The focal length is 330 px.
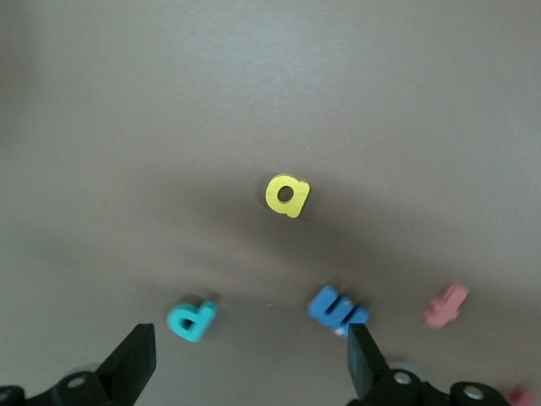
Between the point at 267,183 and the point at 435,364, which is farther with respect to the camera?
the point at 435,364

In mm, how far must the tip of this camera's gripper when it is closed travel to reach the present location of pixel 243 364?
99

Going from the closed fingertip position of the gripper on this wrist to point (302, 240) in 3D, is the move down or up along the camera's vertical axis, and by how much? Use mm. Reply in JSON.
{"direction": "up", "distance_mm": 40}

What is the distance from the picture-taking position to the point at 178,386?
25.2 centimetres

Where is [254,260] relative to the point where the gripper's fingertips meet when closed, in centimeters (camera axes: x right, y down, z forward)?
(-0.2, -2.6, 6.0)

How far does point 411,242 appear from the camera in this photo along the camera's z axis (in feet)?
0.711

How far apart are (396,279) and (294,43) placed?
165 mm

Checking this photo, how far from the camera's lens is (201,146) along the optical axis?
206 mm

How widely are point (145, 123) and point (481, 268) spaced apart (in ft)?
0.787

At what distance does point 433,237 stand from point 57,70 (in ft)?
0.852

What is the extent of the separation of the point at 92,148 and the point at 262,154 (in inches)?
4.31

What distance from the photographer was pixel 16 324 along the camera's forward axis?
0.243m

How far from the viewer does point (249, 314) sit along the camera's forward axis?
0.768 ft

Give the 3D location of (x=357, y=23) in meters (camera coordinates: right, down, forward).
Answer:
(0.049, -0.105, 0.186)

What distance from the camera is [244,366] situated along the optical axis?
0.245m

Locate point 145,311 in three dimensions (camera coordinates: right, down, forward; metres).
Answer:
(-0.092, 0.076, 0.237)

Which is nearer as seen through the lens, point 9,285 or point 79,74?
point 79,74

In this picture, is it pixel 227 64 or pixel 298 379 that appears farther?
pixel 298 379

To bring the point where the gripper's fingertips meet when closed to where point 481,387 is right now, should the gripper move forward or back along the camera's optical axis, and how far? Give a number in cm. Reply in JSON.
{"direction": "back", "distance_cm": 6.9}

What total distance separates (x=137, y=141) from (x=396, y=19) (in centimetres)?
17.1

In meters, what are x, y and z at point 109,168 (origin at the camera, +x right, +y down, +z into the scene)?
(-0.106, -0.025, 0.212)

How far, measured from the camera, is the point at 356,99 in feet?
0.644

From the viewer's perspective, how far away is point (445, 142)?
7.89 inches

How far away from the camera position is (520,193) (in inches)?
8.12

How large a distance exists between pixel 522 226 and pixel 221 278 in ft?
0.667
